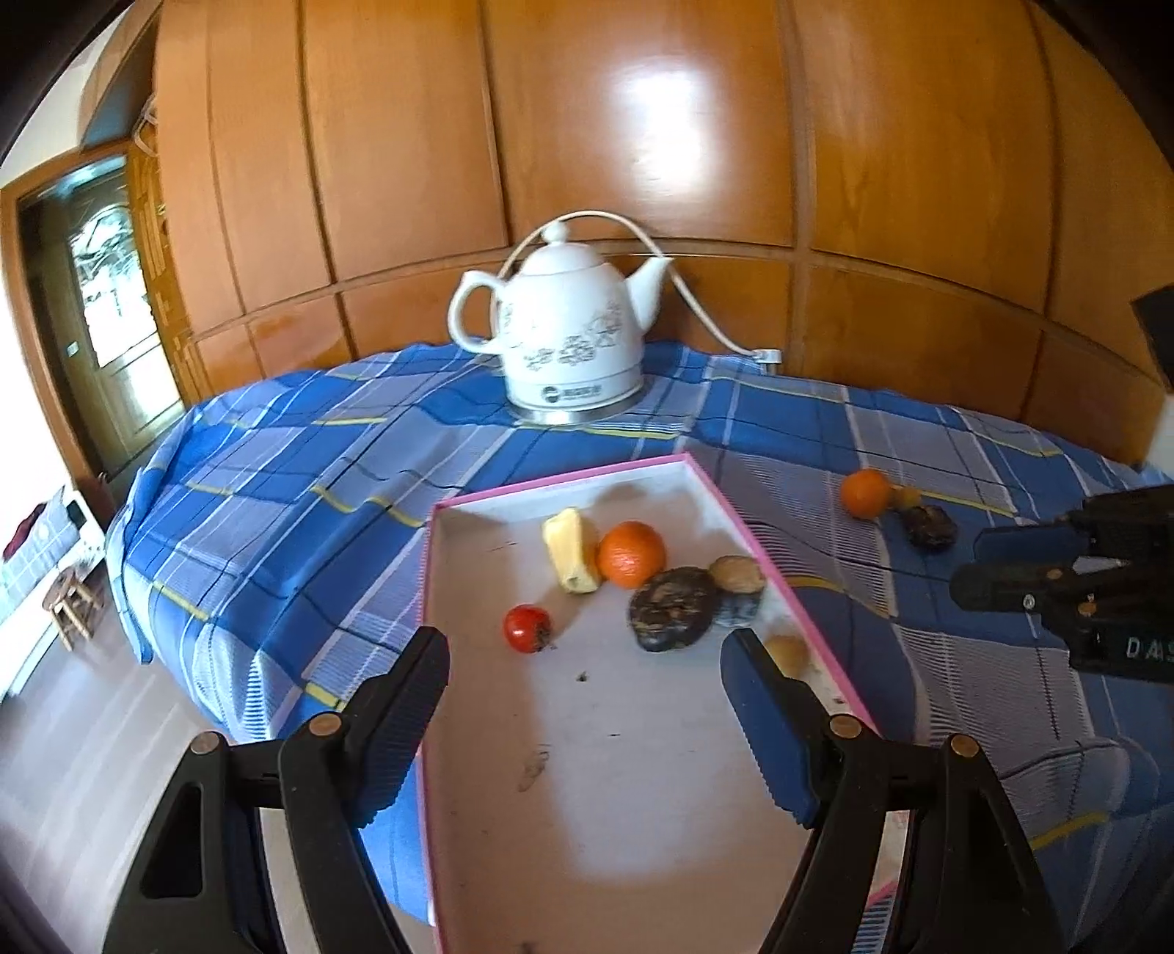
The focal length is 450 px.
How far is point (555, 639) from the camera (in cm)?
24.1
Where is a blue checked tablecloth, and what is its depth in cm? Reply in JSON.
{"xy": [294, 514], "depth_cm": 34.1}
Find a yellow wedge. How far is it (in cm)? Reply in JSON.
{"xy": [566, 551], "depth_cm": 25.5}
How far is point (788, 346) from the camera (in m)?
0.516
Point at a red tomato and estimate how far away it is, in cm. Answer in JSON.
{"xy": [527, 628], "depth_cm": 22.4}
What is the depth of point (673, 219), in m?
0.464
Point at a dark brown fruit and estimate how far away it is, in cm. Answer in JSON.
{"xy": [673, 607], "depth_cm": 21.5}
